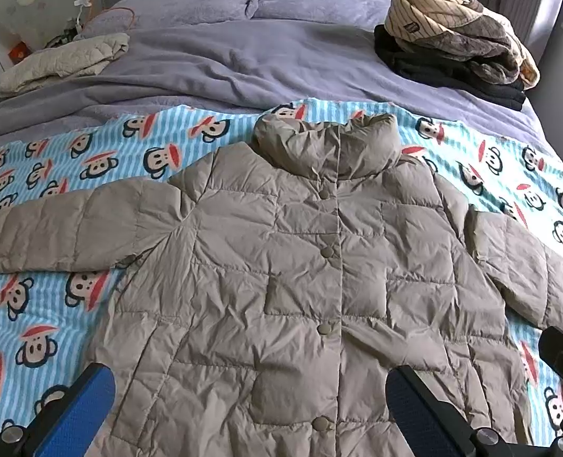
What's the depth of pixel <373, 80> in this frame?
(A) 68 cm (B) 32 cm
(A) 68 cm
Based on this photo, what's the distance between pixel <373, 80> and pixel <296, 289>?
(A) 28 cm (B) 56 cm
(B) 56 cm
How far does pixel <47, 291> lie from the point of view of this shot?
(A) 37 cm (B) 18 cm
(A) 37 cm
